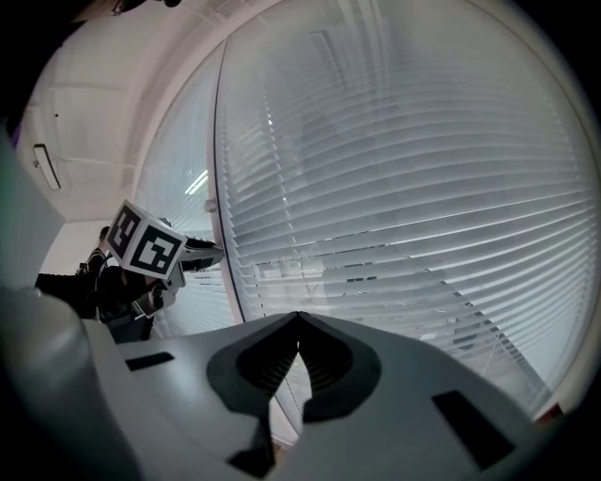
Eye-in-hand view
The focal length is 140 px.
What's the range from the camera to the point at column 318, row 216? 208 mm, roughly.
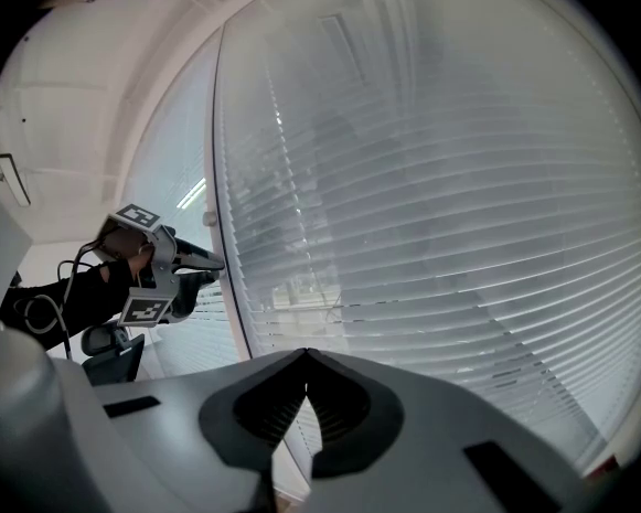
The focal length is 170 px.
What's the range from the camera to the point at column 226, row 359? 348 mm, roughly.
